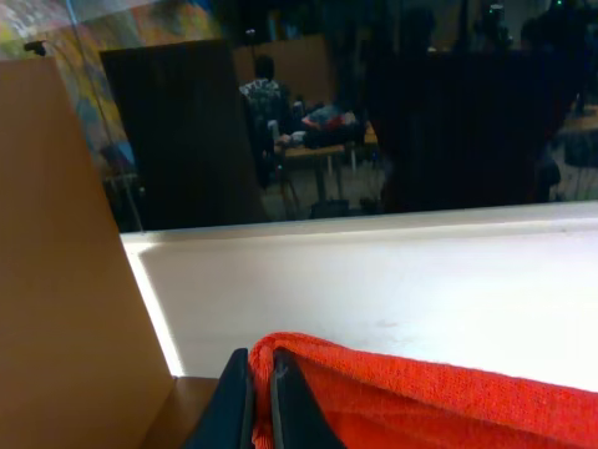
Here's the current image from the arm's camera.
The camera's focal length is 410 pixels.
- Quick check: how far is the point at x=419, y=222 from the point at x=450, y=44 (centimeters)? Just the number.
= 29.4
- Looking at this photo, what's the depth of the point at x=511, y=314 (centimeters)? Just the number.
= 76.1
- How far from the camera would you say the point at x=492, y=89 is (centimeters)? Just the number.
= 68.2
- The point at x=379, y=122 is how far from the camera (centimeters)? Just the number.
= 73.9
